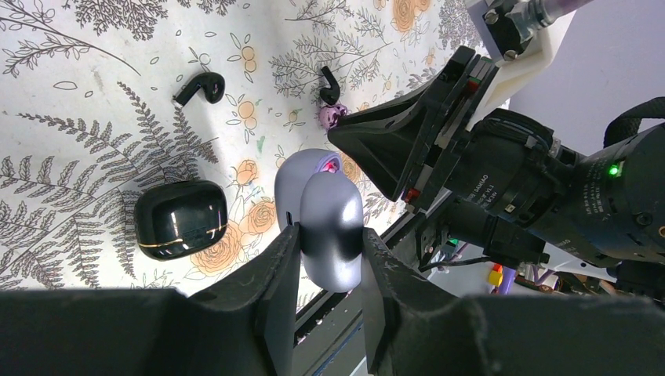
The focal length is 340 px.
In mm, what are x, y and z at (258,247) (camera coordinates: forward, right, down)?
(269, -60, 45)

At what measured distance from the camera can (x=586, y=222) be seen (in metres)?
0.167

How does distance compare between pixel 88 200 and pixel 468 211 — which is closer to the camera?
pixel 88 200

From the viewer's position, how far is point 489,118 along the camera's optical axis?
8.03 inches

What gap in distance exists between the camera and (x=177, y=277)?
0.729 feet

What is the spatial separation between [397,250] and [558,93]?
471mm

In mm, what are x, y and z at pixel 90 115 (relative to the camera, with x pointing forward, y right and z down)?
(167, -122, -38)

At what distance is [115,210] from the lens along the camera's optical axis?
0.608ft

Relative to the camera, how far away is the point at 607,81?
0.576 m

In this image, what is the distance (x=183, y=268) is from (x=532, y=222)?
0.224 metres

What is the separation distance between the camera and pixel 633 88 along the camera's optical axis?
560 millimetres

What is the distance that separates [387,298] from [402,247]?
0.389 meters

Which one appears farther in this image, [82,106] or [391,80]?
[391,80]

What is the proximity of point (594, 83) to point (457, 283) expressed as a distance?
440 millimetres

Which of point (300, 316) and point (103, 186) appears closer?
point (103, 186)

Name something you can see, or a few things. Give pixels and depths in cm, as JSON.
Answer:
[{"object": "lavender charging case", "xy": [331, 207], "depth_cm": 13.3}, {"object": "bench", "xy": [94, 149], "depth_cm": 17.2}]

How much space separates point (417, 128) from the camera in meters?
0.205

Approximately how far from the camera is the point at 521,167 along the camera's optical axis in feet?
0.637
